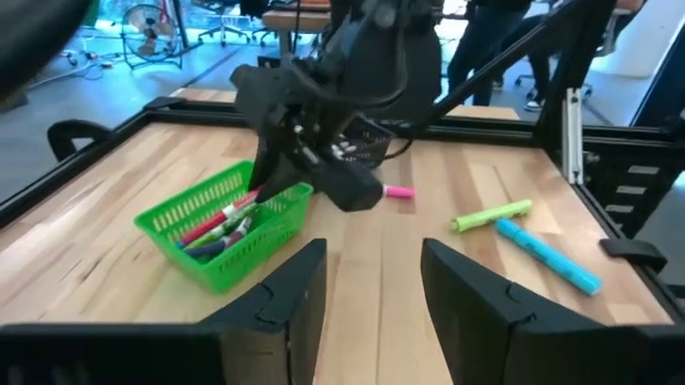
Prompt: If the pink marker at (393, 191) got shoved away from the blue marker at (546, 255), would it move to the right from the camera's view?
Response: No.

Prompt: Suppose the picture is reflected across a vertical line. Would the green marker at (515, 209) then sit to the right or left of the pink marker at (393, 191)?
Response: Left.

